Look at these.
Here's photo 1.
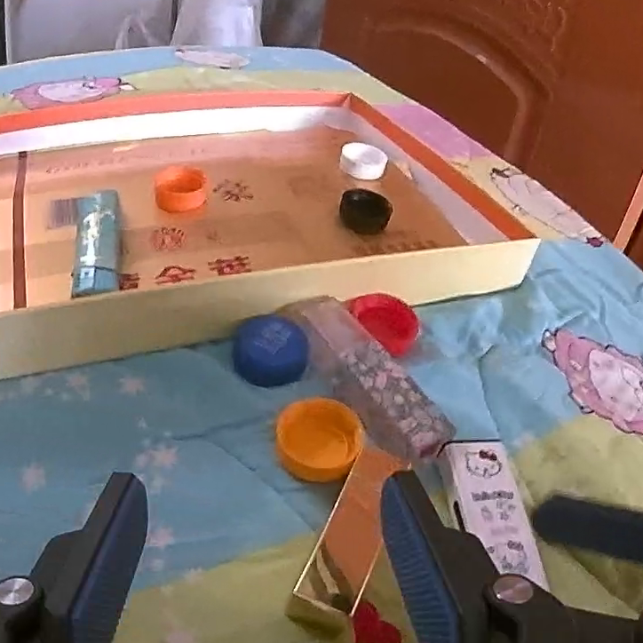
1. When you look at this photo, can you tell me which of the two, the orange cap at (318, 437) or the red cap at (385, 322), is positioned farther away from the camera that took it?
The red cap.
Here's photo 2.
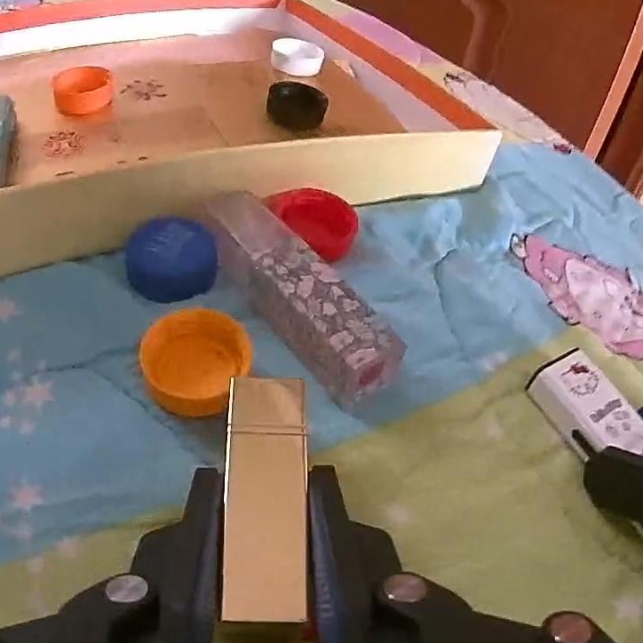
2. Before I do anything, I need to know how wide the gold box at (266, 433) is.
0.017 m.
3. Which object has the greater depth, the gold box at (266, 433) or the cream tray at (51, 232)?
The cream tray.
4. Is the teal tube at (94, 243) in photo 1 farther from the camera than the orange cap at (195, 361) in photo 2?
Yep.
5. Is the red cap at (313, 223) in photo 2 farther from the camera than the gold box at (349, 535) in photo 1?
Yep.
